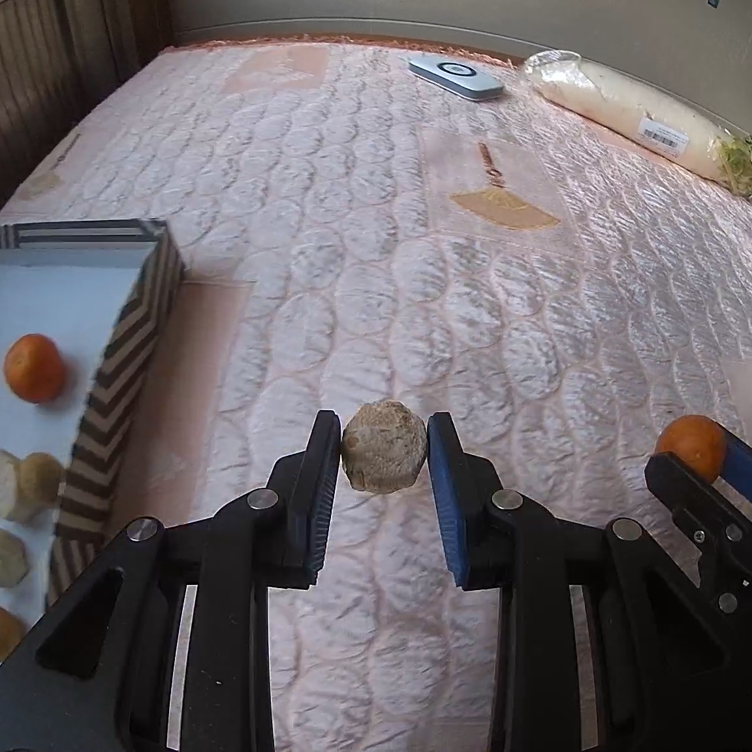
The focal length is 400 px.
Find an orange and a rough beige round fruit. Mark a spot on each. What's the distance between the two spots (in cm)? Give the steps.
Orange: pixel (690, 445), depth ≈ 11.4 cm
Rough beige round fruit: pixel (384, 455), depth ≈ 11.3 cm
Offset across the image ≈ 11.6 cm
Depth offset = 11.4 - 11.3 = 0.1 cm
Total distance = √(offset across the image² + depth offset²) = √(11.6² + 0.1²) = 11.6 cm
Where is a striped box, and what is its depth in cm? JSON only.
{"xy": [125, 353], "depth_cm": 14.4}
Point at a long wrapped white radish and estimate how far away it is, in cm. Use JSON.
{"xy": [640, 119], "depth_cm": 31.4}
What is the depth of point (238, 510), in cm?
7.4
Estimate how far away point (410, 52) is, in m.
0.411
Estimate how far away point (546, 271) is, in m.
0.223
